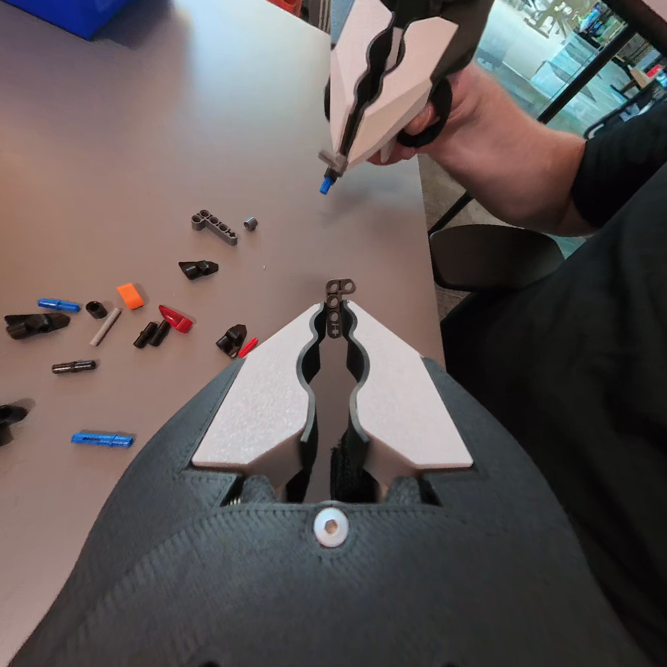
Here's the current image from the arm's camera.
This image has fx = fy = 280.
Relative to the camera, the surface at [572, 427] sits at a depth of 18 centimetres.
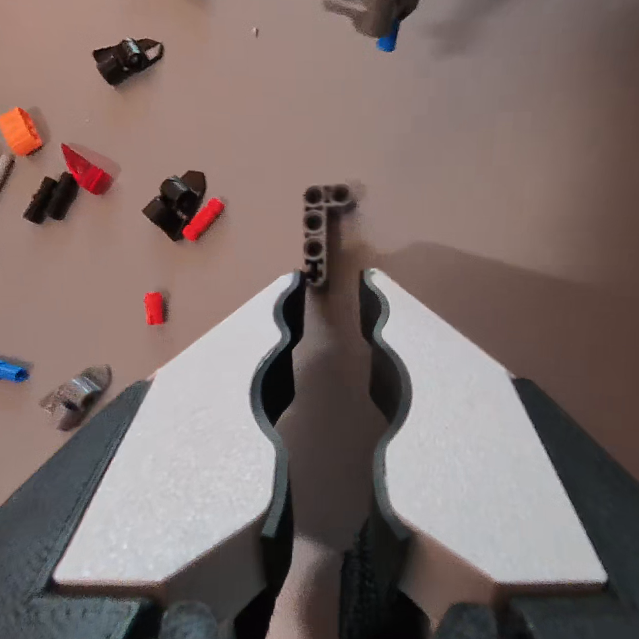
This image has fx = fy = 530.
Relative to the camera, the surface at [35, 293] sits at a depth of 18 centimetres.
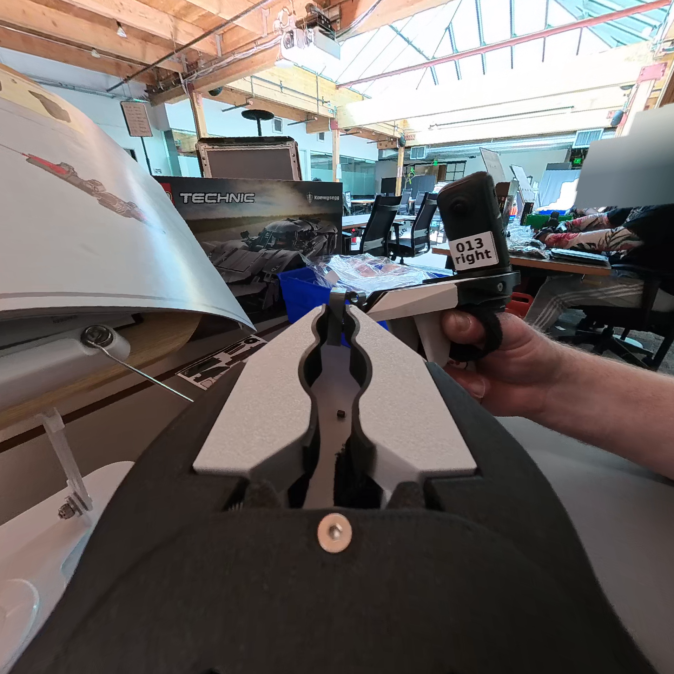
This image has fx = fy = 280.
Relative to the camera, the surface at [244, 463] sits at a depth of 6 centimetres.
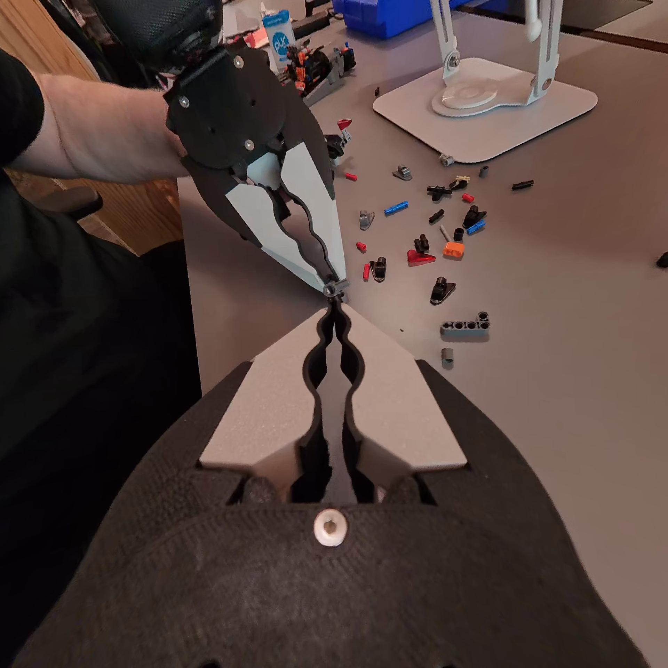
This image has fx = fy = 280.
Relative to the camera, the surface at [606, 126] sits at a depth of 27 centimetres.
